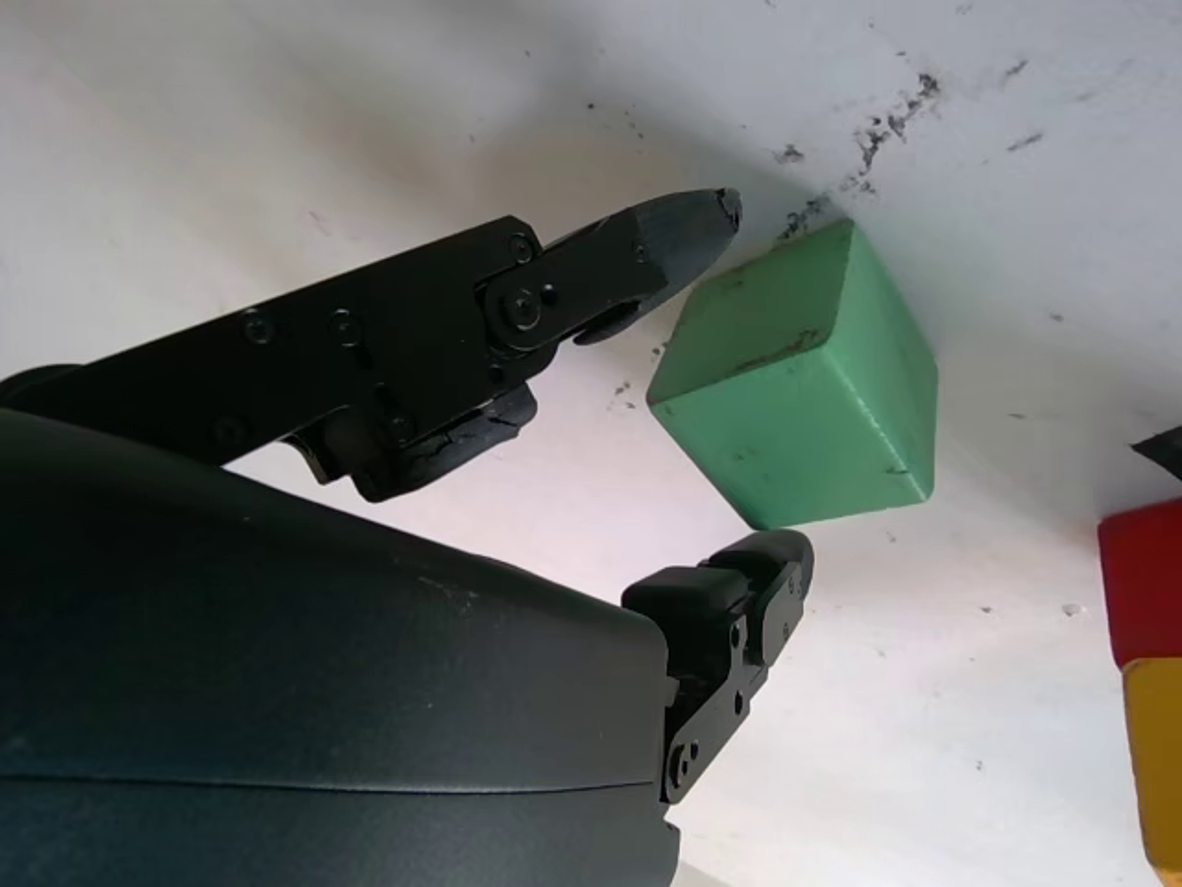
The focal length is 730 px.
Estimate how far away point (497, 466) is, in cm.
30.0
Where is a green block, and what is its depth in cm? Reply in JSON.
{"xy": [802, 377], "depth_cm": 14.6}
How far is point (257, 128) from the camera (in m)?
0.215
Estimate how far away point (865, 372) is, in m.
0.147
